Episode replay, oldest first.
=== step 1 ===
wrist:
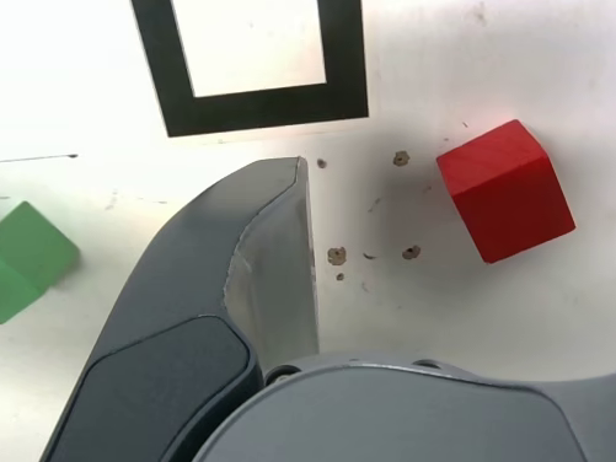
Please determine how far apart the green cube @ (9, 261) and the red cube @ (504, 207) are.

approx. 9.0 inches

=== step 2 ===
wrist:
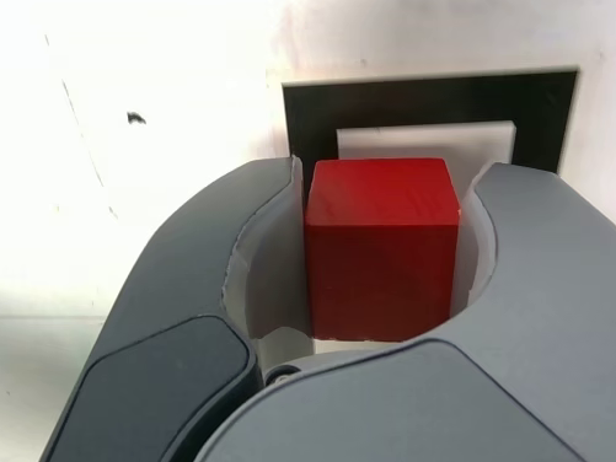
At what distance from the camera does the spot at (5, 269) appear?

approx. 8.8 inches

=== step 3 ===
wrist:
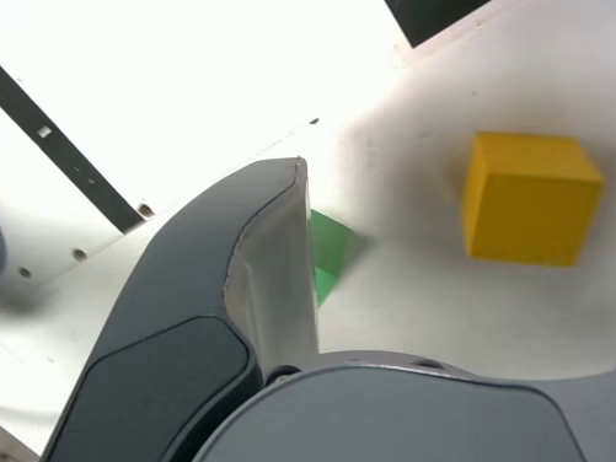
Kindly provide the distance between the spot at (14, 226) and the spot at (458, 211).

approx. 10.2 inches

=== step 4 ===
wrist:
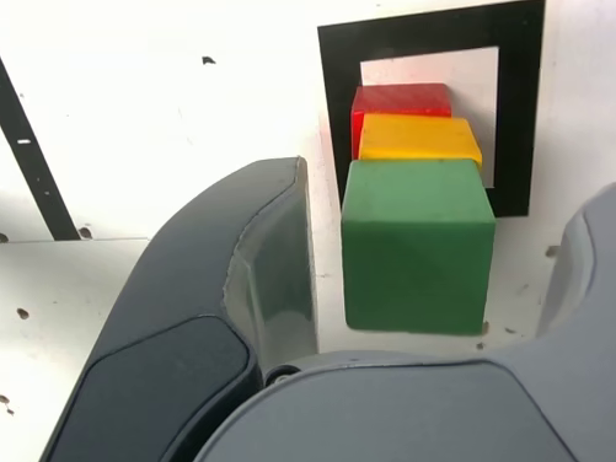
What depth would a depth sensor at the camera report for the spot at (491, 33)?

approx. 8.1 inches

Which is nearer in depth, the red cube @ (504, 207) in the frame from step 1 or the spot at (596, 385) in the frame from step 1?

the spot at (596, 385) in the frame from step 1

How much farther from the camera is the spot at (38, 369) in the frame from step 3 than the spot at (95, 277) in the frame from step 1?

3.6 inches

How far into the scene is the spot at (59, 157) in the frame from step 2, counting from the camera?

approx. 7.3 inches

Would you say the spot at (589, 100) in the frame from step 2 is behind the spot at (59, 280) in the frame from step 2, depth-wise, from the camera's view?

no

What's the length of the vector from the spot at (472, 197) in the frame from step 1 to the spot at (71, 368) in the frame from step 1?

approx. 11.2 inches

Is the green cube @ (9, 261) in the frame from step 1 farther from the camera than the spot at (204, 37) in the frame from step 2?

yes

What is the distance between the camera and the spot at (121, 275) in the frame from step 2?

approx. 8.6 inches

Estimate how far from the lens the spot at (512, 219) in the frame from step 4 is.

approx. 9.9 inches

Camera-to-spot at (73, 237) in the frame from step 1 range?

approx. 10.6 inches

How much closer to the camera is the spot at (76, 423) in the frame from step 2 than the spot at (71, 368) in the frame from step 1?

10.4 inches

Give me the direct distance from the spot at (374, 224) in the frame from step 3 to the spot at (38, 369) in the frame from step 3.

approx. 11.8 inches

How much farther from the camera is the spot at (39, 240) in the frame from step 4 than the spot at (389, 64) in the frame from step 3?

4.6 inches

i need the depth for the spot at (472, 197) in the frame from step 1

approx. 7.6 inches

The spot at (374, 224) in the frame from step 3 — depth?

approx. 9.5 inches

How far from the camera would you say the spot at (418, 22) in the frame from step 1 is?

approx. 7.8 inches

